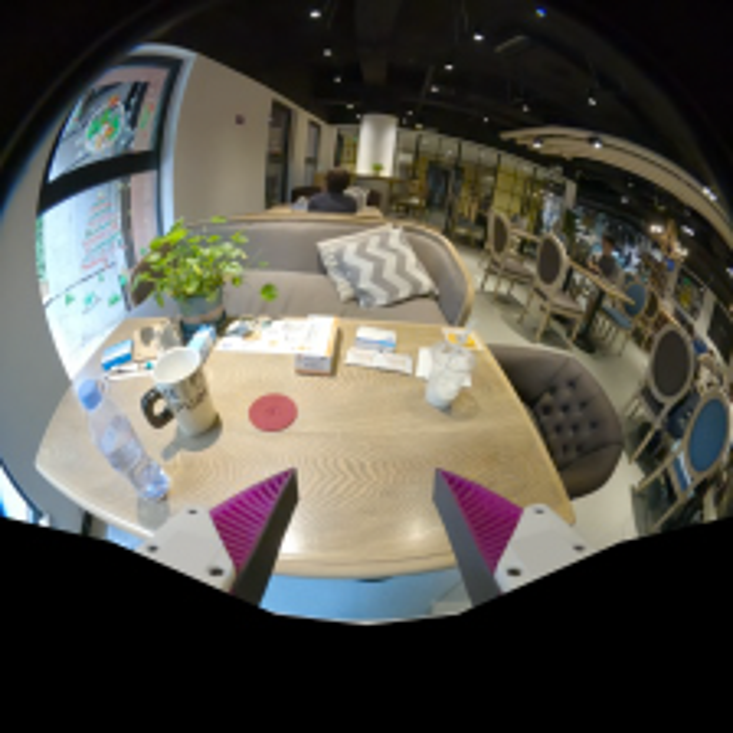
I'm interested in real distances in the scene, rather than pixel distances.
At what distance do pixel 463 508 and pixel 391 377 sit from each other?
1.645 ft

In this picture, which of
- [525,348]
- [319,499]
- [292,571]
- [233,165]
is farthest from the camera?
[233,165]

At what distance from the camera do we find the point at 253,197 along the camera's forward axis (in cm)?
272.9

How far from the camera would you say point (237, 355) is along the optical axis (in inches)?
23.81

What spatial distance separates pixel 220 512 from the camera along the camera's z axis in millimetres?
91

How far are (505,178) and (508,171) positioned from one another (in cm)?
20.3

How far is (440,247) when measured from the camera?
4.654 feet

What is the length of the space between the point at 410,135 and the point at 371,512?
644.8 centimetres

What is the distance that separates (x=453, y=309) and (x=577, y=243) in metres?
5.866

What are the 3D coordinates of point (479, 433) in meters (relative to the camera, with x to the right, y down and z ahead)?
(0.209, 0.129, 0.499)

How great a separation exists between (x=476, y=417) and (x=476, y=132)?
20.928ft

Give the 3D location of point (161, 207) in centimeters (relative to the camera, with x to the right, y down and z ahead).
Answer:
(-144.7, -110.2, 135.1)

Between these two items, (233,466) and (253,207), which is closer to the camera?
(233,466)

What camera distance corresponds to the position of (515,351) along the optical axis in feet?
3.058

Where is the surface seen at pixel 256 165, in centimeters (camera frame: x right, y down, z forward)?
(-131.1, -234.9, 254.7)

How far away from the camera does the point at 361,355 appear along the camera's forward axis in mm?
648

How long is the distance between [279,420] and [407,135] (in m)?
6.311

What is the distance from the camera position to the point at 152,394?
0.339m

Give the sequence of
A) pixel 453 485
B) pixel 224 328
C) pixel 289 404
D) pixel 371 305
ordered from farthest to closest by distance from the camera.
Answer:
pixel 371 305 → pixel 224 328 → pixel 289 404 → pixel 453 485

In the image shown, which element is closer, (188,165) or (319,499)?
(319,499)

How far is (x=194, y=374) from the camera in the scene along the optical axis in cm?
36.9

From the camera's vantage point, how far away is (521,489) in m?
0.401

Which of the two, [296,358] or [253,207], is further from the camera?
[253,207]
